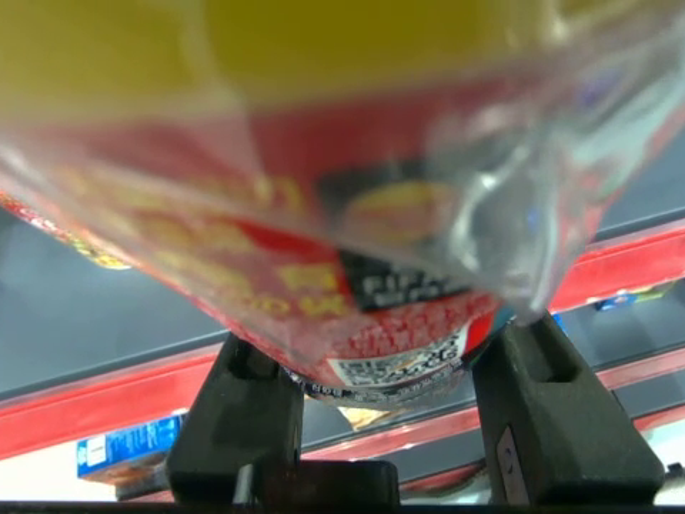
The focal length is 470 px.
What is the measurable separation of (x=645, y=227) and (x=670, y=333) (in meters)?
0.470

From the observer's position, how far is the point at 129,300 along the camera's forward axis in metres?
0.306

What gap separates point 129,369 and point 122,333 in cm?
2.4

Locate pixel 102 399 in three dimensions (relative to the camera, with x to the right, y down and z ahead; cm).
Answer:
(-15.1, 9.0, 29.0)

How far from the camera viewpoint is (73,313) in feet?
1.008

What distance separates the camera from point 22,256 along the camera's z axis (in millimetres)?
336

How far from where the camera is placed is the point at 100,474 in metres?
0.578

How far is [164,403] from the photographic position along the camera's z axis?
0.300m

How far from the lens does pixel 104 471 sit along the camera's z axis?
0.577 metres

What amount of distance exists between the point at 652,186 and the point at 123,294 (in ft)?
1.179

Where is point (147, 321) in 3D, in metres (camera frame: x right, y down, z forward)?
(-0.125, 0.042, 0.297)

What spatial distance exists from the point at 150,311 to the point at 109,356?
0.118 feet

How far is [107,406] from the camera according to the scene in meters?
0.294

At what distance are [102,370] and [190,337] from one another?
2.30 inches

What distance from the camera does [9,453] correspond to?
30.1 centimetres

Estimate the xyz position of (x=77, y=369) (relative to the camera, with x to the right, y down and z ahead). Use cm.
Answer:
(-16.5, 7.0, 28.8)

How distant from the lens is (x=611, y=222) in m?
0.294
